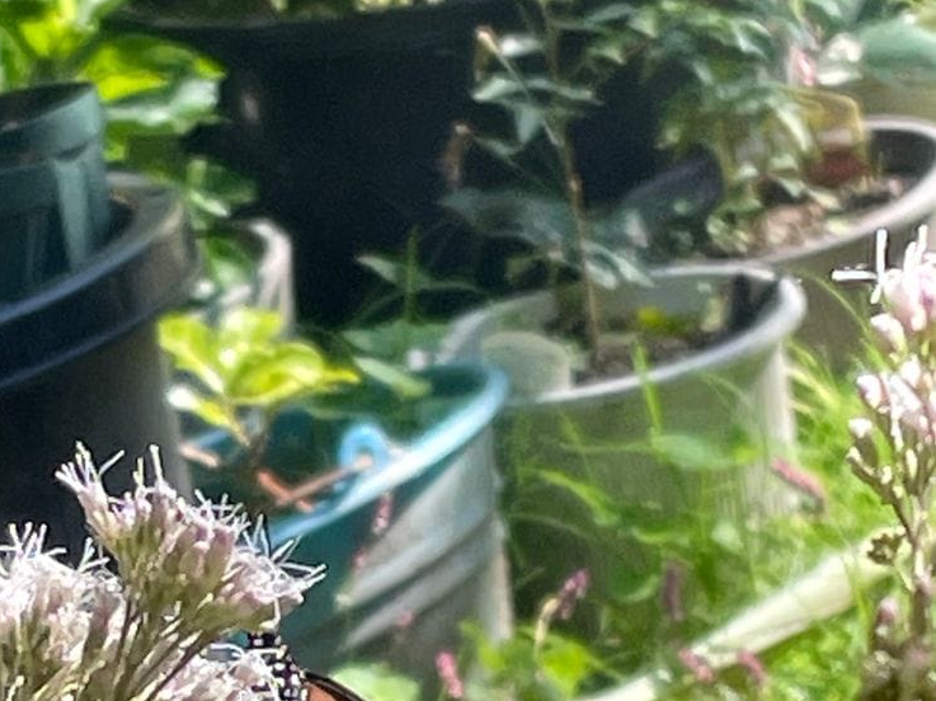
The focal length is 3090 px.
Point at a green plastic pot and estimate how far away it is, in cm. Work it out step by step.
Location: (636, 423)
Edges: (504, 508), (804, 313)
Size in the image = sqrt((804 - 504)**2 + (508 - 313)**2) = 358 px
Physical size ~ 24.2 cm
Distance from the camera = focal length * physical size / size in the image = 3090 * 24.2 / 358 = 208.9 cm
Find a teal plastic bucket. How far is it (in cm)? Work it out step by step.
Location: (396, 530)
Edges: (357, 658), (448, 365)
Size in the image = sqrt((448 - 357)**2 + (658 - 365)**2) = 307 px
Physical size ~ 17.7 cm
Distance from the camera = focal length * physical size / size in the image = 3090 * 17.7 / 307 = 178.2 cm
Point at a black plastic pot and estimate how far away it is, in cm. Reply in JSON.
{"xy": [390, 118], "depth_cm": 233.0}
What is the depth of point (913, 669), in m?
0.981
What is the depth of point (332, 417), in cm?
184.4
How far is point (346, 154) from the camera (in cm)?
234.5
